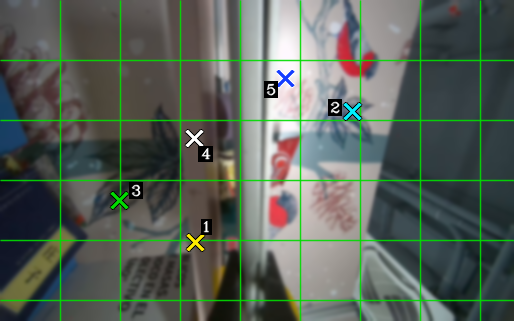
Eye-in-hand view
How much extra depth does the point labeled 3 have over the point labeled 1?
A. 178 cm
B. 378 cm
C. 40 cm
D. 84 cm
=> C
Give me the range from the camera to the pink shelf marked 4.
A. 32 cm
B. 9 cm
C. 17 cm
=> B
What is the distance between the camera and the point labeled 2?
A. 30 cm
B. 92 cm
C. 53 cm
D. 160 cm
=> C
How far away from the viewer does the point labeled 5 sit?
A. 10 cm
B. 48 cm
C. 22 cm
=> B
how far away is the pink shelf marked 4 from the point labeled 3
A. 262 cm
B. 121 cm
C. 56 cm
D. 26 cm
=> C
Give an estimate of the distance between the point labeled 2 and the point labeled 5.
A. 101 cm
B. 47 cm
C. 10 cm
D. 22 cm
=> D
